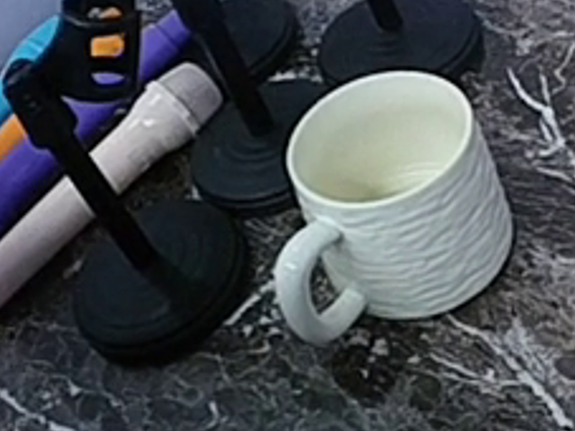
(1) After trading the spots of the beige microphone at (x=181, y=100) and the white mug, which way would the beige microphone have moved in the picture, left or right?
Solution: Right
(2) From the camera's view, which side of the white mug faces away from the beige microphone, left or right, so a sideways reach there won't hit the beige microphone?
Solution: Right
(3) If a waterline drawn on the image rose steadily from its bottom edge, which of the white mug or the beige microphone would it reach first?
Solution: The white mug
